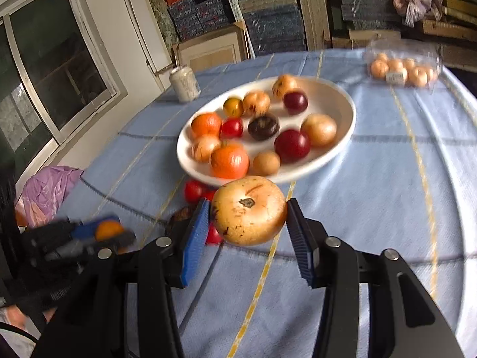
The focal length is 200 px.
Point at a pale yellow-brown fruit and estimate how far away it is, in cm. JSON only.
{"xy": [249, 209], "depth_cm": 10.8}
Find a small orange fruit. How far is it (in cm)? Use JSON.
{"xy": [205, 124], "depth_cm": 28.8}
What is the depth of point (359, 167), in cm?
20.9
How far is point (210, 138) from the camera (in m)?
0.269
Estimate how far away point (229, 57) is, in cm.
130.6
